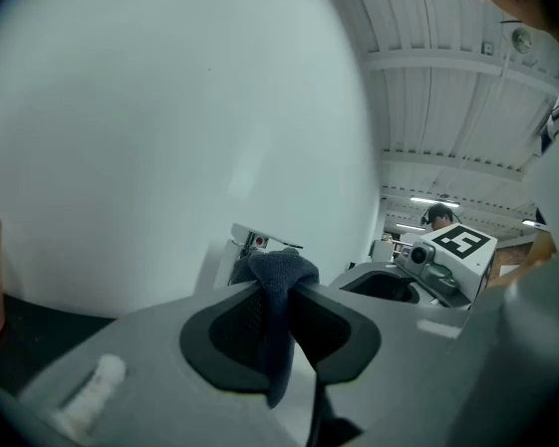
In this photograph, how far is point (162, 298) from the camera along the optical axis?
175 mm

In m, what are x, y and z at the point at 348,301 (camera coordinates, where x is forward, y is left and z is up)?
(0.077, -0.039, -0.044)

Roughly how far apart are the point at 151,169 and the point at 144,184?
0.020 metres

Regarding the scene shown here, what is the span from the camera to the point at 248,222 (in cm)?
27.9

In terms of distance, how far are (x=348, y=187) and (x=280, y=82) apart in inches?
26.74

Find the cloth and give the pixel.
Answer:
(276, 269)

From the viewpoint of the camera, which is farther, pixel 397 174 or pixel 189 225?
pixel 397 174

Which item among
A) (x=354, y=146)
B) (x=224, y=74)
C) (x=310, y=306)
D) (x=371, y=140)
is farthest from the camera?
(x=371, y=140)

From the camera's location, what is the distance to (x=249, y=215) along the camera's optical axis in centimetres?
27.7

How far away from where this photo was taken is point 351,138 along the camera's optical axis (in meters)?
0.727

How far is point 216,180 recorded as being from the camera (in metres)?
0.210

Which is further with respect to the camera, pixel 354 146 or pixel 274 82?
pixel 354 146

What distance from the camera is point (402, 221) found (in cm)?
527.9

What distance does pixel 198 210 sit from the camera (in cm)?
19.8

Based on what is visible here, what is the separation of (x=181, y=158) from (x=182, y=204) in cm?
6.1

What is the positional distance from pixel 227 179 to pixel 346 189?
71.4 centimetres

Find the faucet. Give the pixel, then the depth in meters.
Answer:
(253,241), 0.180 meters

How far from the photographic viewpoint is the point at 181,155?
159 mm

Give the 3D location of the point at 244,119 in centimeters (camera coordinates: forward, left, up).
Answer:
(21.8, 5.9, 17.7)
